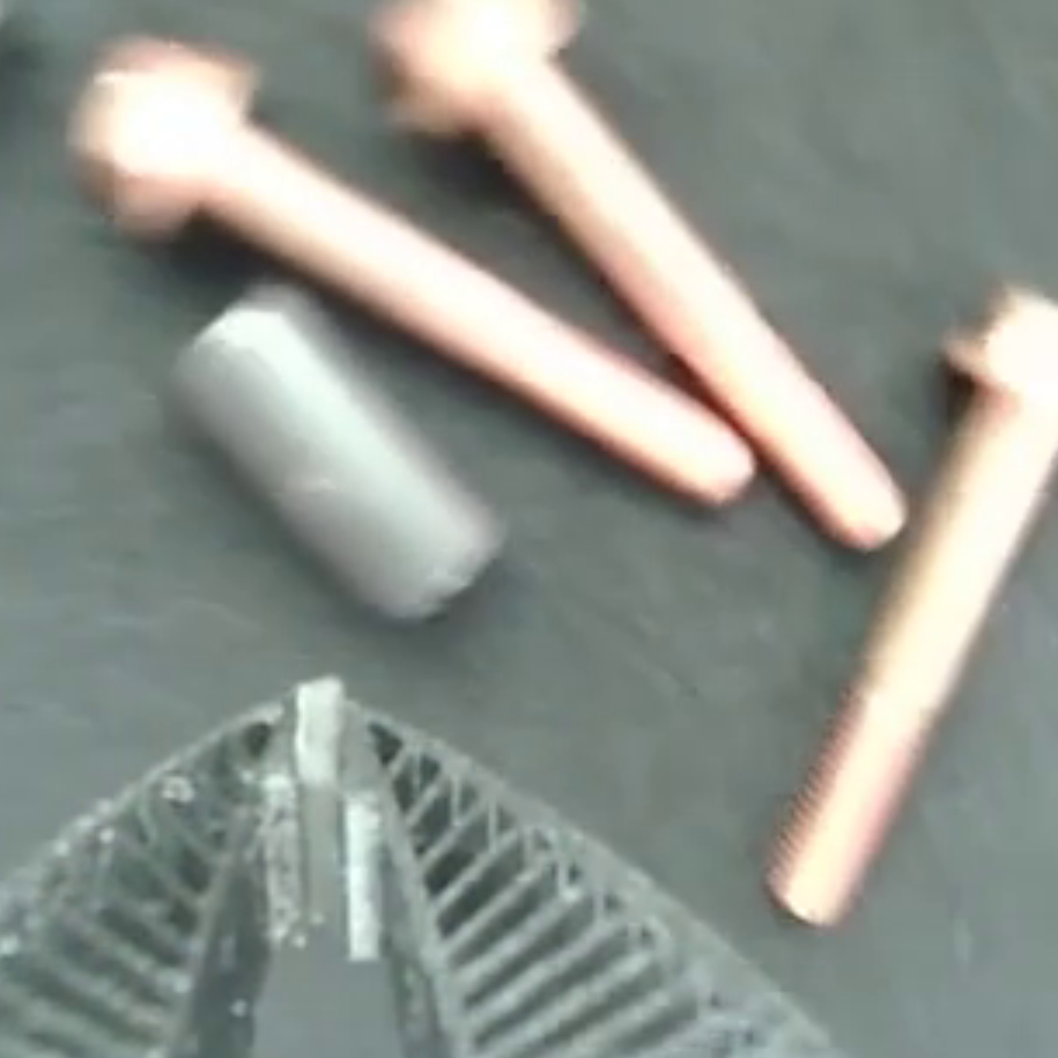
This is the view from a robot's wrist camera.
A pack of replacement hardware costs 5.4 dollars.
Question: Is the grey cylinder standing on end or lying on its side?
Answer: The grey cylinder is lying on its side.

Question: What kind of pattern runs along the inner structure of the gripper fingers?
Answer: Rows of slanted ribs

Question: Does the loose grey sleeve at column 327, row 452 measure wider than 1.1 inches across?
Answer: no

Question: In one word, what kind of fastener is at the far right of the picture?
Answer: Bolt

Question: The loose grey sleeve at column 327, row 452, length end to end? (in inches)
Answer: 1.5

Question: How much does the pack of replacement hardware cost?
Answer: The pack costs 5.4 dollars.

